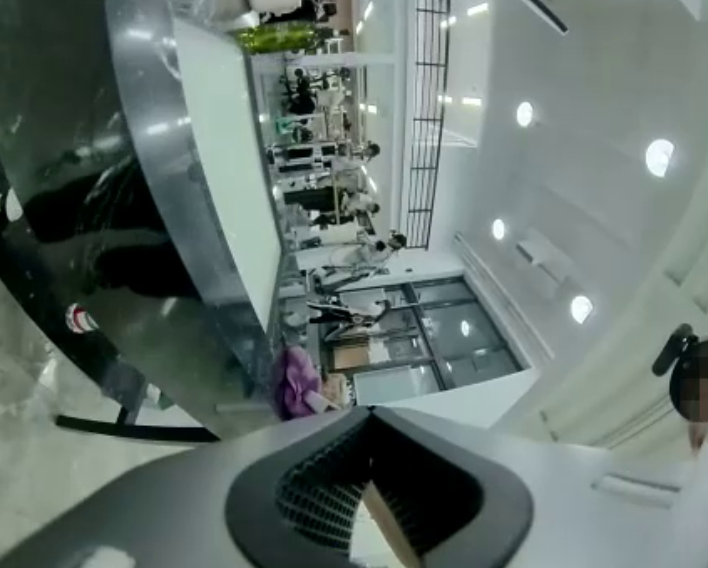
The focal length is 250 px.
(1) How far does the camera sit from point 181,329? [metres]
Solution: 0.22 m
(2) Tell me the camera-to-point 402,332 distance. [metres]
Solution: 5.70 m
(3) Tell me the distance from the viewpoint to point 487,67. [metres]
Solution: 4.16 m
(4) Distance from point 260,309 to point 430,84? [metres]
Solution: 6.36 m
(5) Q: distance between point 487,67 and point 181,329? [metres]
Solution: 7.05 m
